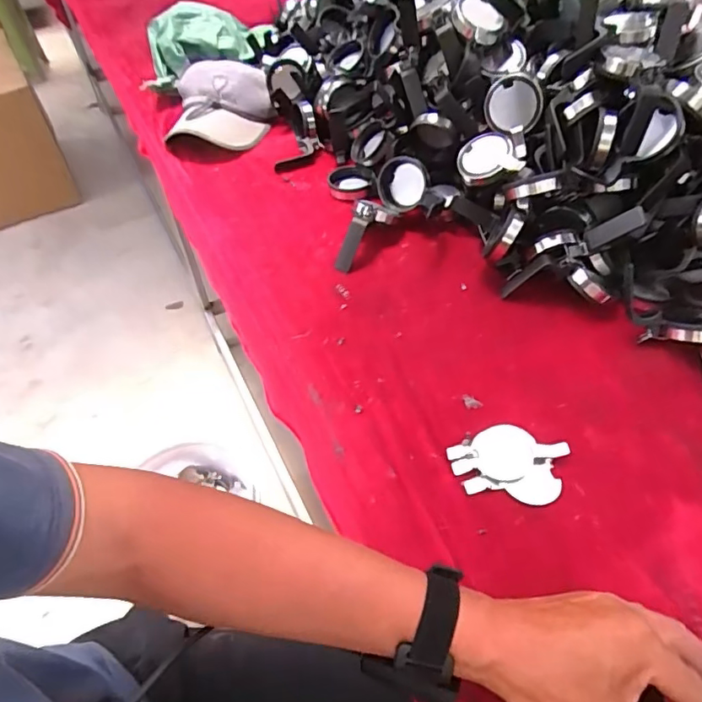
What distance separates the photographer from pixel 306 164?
87.3 centimetres

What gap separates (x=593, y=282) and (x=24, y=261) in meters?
1.962

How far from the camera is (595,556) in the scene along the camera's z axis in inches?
17.81

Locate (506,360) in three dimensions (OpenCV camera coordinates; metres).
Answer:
(0.175, 0.011, 0.596)

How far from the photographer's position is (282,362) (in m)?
0.629

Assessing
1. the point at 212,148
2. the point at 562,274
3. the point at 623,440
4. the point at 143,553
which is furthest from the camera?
the point at 212,148

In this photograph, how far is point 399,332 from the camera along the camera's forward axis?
635 millimetres

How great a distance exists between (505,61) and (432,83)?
101mm

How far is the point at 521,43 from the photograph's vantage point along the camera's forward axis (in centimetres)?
70.7

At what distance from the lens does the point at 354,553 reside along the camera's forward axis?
1.172ft

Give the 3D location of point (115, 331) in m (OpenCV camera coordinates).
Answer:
(-0.763, -0.064, 1.718)

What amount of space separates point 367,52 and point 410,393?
1.958 ft

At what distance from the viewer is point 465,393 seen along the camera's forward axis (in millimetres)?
565

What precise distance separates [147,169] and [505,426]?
6.594 ft

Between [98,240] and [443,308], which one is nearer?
[443,308]

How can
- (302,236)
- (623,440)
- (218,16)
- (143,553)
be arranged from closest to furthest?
1. (143,553)
2. (623,440)
3. (302,236)
4. (218,16)

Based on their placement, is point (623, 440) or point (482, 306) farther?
point (482, 306)

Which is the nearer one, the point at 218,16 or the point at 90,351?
the point at 218,16

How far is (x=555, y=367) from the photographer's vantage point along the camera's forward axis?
58.9cm

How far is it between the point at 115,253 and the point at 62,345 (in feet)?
1.414

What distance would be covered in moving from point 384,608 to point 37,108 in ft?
8.023

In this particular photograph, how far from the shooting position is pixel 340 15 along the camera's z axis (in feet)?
3.100

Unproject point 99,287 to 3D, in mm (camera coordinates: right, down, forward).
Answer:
(-867, -219, 1827)
